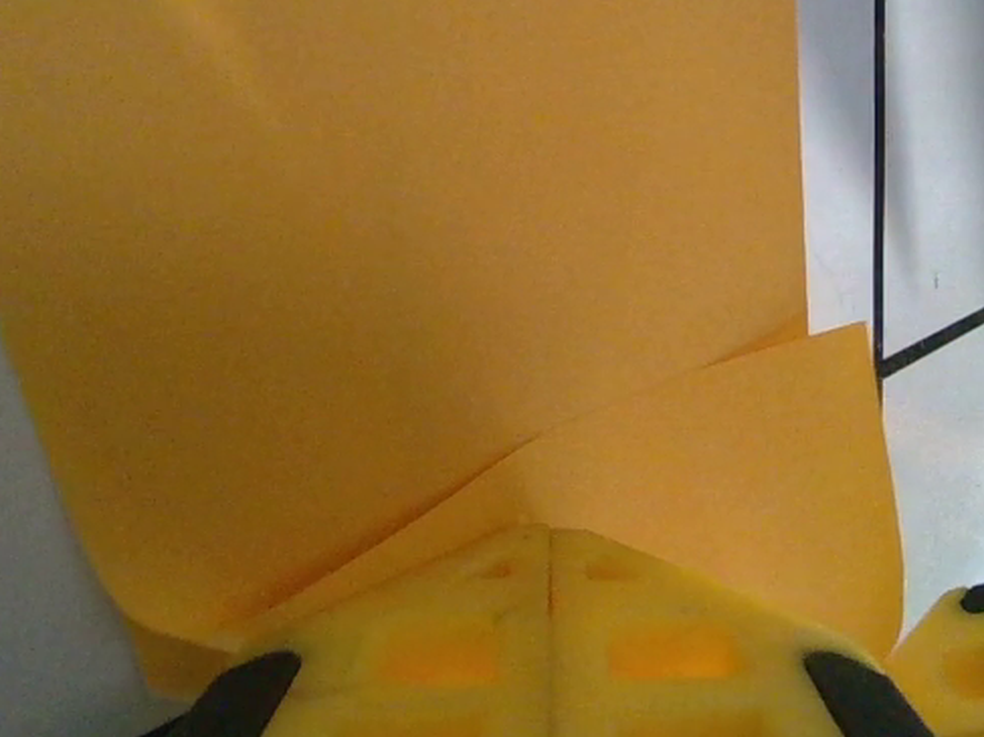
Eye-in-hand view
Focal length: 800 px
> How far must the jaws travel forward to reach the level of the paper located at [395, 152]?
0.6 centimetres
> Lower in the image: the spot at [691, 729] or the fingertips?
the spot at [691, 729]
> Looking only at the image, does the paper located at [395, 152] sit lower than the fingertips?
no
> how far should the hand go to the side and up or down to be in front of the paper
left by 1.5 centimetres, up by 4.9 centimetres
